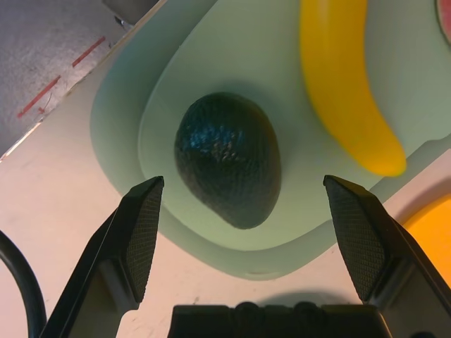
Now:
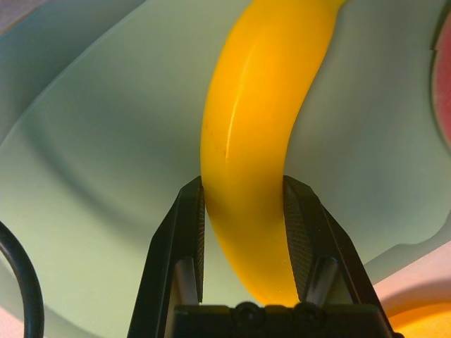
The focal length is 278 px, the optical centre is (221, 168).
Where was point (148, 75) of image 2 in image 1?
[233, 36]
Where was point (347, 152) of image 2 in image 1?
[379, 73]
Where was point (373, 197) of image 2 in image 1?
[403, 107]
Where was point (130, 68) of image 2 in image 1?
[220, 33]
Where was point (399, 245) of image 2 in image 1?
[428, 144]
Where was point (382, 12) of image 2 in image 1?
out of view
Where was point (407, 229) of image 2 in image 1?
[433, 130]
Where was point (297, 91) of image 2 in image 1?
[346, 26]
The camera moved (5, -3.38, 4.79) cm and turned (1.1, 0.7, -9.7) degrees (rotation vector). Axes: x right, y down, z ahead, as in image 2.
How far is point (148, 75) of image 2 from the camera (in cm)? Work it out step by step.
Match in image 1: (233, 36)
Lens distortion: small
With the camera's turn undone = (233, 36) rotated by (-1.1, -0.7, 9.7) degrees = (251, 46)
Shift in x = 251 - 148 = 103 px
Pixels from centre = 251 - 221 = 30 px
Depth = (focal length * move right - pixels from centre * move ahead) / shift = (278 * 5 - 30 * 4.79) / 103 = (1390 - 143.7) / 103 = 1246.3 / 103 = 12.1 cm
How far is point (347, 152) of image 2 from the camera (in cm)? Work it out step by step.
Match in image 1: (379, 73)
Lens distortion: small
With the camera's turn undone = (379, 73) rotated by (-1.1, -0.7, 9.7) degrees = (387, 107)
Shift in y = 107 - 152 = -45 px
Pixels from centre = 107 - 168 = -61 px
Depth = (focal length * move down - pixels from centre * move ahead) / shift = (278 * (-3.38) - (-61) * 4.79) / (-45) = (-939.64 - (-292.19)) / (-45) = -647.45 / (-45) = 14.4 cm
